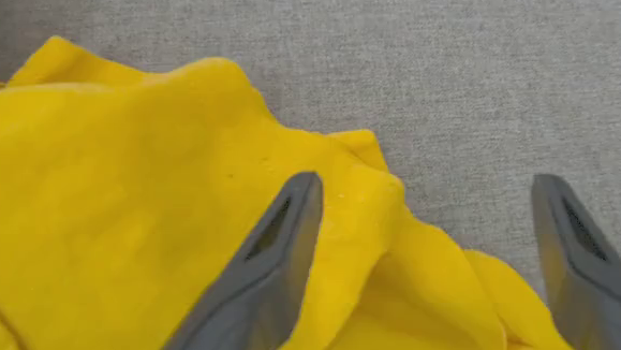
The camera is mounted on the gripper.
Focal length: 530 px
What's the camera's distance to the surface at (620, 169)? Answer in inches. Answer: 6.4 inches
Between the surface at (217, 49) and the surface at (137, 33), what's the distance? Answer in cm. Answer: 2.5 centimeters
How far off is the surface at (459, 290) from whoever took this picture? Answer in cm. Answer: 13.4 centimeters
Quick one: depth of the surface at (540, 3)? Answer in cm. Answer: 18.4 centimeters
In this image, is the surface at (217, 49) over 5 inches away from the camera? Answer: Yes
